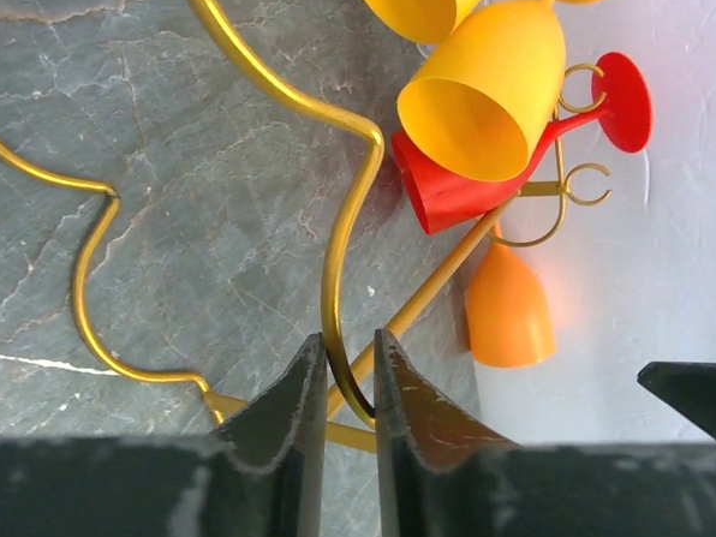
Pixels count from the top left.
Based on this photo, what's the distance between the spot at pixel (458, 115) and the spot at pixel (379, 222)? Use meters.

0.113 m

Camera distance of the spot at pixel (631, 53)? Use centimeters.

41.1 cm

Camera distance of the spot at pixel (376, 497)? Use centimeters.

41.0 cm

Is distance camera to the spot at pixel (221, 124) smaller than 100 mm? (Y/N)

N

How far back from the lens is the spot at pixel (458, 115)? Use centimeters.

31.9 cm

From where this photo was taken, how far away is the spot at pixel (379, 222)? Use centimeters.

40.5 cm

